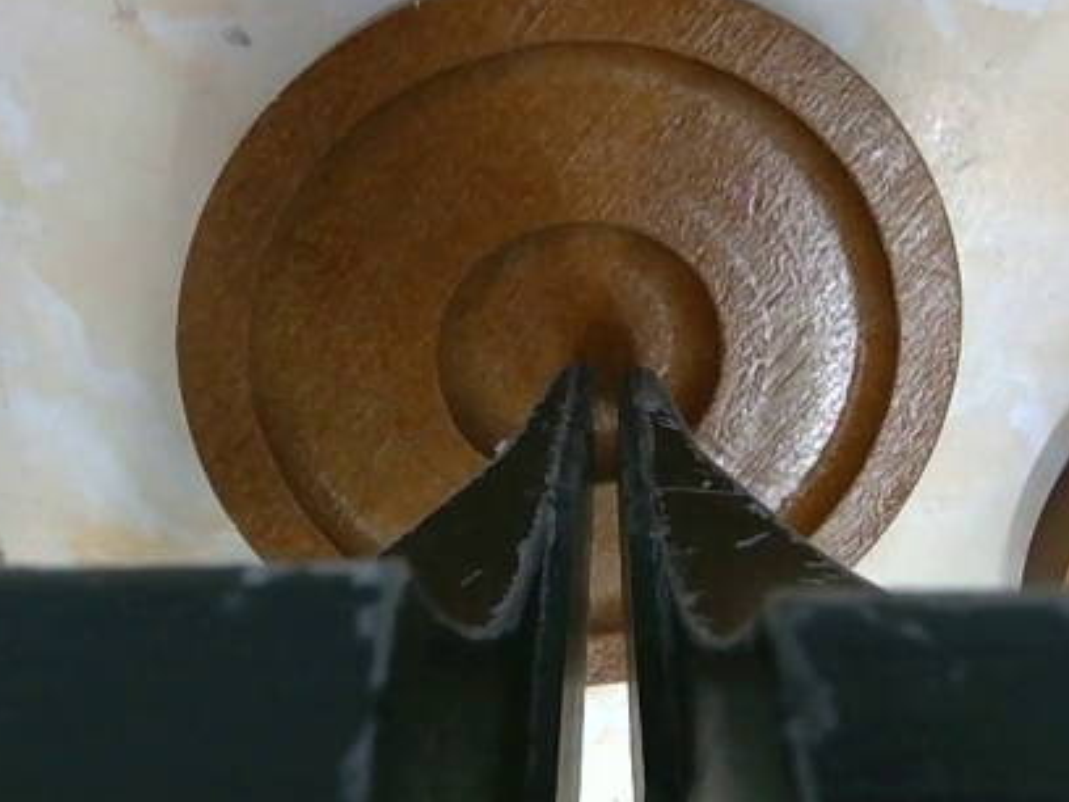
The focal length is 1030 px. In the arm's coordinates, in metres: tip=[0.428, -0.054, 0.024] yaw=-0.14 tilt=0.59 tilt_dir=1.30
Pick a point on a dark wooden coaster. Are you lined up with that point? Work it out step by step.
Dark wooden coaster: at (554, 163)
Going straight down, the gripper lands at: (602, 374)
Gap right in the image ≈ -0.007 m
Gap up in the image ≈ 0.035 m
Image right, in the arm's axes = (cos(yaw), sin(yaw)) = (cos(-0.14), sin(-0.14)) = (0.990, -0.140)
Image up, in the arm's axes = (-sin(yaw), cos(yaw)) = (0.140, 0.990)
Move = gap right · image right + gap up · image up = -0.007 · (0.990, -0.140) + 0.035 · (0.140, 0.990) = (-0.002, 0.036) m
Target = tip + move = (0.428, -0.054) + (-0.002, 0.036) = (0.426, -0.018) m
Length of the move = √((-0.002)² + 0.036²) = 0.036 m
Lined up (within 0.02 m)? 0.036 ≥ 0.02, so no
